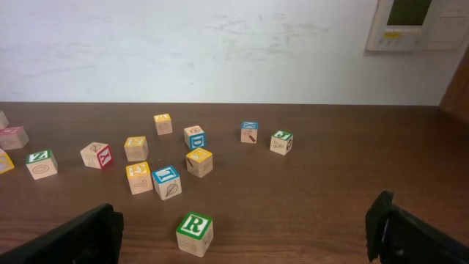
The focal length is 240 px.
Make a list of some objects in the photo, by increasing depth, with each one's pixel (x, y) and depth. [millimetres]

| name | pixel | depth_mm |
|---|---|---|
| wooden alphabet block | [195, 233] | 248 |
| wooden alphabet block | [166, 180] | 317 |
| wooden alphabet block | [138, 175] | 329 |
| wooden alphabet block | [199, 162] | 353 |
| wooden alphabet block | [41, 164] | 356 |
| wooden alphabet block | [99, 155] | 375 |
| wooden alphabet block | [136, 149] | 394 |
| wooden alphabet block | [281, 141] | 420 |
| wooden alphabet block | [195, 137] | 426 |
| wooden alphabet block | [248, 129] | 448 |
| wooden alphabet block | [163, 122] | 471 |
| white wall thermostat | [398, 25] | 525 |

